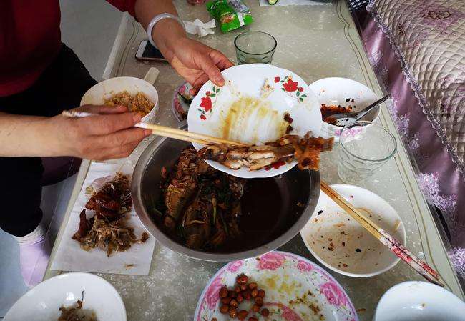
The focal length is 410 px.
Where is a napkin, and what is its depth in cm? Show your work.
Pixel: (98, 255)
Endpoints: (96, 162), (105, 272)
Size in pixels = sqrt((105 - 96)^2 + (272 - 162)^2) = 110 px
Real size ≈ 15.4 cm
Depth = focal length * real size / size in pixels = 410 * 15.4 / 110 = 57.4 cm
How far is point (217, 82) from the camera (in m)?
0.61
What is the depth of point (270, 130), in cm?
61.4
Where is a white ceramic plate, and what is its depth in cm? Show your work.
Pixel: (253, 111)
Endpoints: (187, 118), (317, 102)
Size in pixels = sqrt((317 - 187)^2 + (118 - 102)^2) = 131 px
Real size ≈ 19.7 cm
Depth = focal length * real size / size in pixels = 410 * 19.7 / 131 = 61.7 cm
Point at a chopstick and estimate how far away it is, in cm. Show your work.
Pixel: (169, 131)
Endpoints: (63, 111), (246, 144)
Size in pixels = sqrt((246 - 63)^2 + (144 - 111)^2) = 186 px
Real size ≈ 23.8 cm
Depth = focal length * real size / size in pixels = 410 * 23.8 / 186 = 52.5 cm
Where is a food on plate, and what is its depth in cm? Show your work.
Pixel: (271, 153)
Endpoints: (201, 157), (331, 147)
Size in pixels = sqrt((331 - 201)^2 + (157 - 147)^2) = 130 px
Real size ≈ 16.8 cm
Depth = focal length * real size / size in pixels = 410 * 16.8 / 130 = 53.0 cm
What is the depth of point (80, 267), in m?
0.57
